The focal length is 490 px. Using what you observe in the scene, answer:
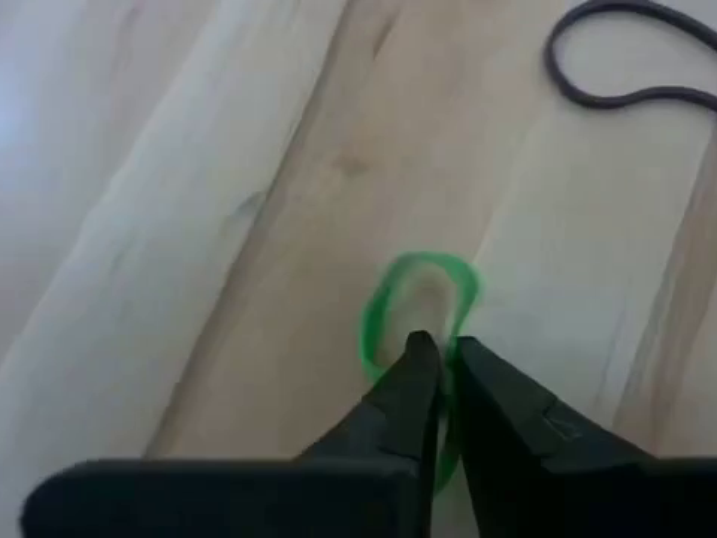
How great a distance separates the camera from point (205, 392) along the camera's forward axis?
10.9cm

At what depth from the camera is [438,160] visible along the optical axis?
11.5cm

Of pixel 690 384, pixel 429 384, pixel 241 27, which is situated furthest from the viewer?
pixel 241 27

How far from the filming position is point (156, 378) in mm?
110

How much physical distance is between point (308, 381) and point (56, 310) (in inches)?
2.32

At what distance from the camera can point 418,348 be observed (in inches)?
3.84

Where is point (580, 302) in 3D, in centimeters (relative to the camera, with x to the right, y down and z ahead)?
(5.1, 0.8, 10.7)

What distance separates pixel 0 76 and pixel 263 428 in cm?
10.6

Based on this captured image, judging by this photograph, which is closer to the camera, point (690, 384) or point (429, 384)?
point (429, 384)

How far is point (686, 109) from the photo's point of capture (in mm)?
114

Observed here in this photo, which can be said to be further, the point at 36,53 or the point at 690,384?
the point at 36,53

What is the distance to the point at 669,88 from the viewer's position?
4.50 inches

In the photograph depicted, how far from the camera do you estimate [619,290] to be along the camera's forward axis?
4.23 inches

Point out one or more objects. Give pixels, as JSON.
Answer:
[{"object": "dark rubber band", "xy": [696, 81]}, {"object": "green rubber band", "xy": [420, 320]}]

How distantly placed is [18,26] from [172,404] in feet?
0.331

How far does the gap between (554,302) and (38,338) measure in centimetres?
11.6

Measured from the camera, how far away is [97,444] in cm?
10.8

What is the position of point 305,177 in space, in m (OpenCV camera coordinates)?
(-0.012, -0.022, 0.116)
